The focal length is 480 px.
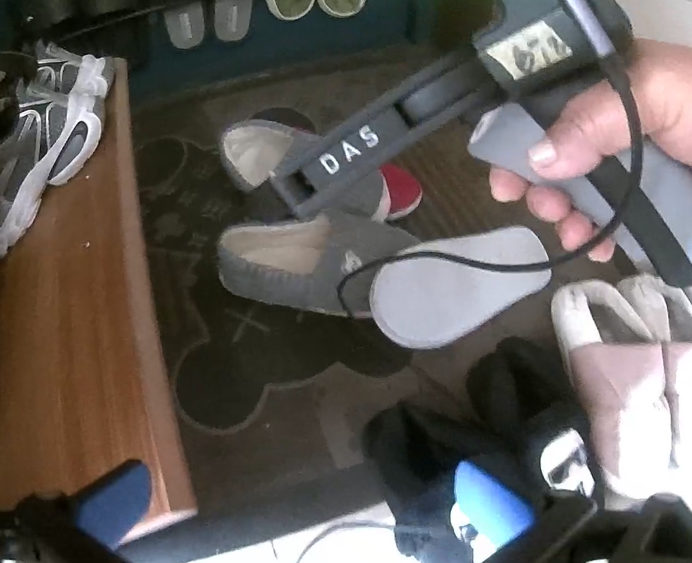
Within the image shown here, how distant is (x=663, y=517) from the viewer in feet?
0.24

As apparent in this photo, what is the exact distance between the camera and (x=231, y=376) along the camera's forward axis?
1.689 feet

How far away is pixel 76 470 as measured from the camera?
258 mm

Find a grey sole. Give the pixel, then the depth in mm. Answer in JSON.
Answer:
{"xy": [456, 288], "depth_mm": 525}

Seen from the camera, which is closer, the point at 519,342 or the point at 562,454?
the point at 562,454

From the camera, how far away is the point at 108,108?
0.46m

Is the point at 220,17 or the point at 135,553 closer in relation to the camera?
the point at 135,553

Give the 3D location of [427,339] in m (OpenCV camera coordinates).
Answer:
(0.086, 0.060, 0.496)

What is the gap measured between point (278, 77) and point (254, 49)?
7.7cm

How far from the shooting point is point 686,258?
0.16 metres

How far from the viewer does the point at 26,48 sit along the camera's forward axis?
2.099 feet

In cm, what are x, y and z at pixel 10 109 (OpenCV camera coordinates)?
(-31.7, -18.3, 36.4)

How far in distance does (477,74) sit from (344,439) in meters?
0.41

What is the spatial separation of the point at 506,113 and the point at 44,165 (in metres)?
0.43

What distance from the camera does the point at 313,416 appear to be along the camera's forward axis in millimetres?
488

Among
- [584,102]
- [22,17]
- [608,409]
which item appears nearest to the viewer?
[584,102]

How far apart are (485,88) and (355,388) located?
15.99 inches

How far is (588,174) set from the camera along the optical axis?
0.547 ft
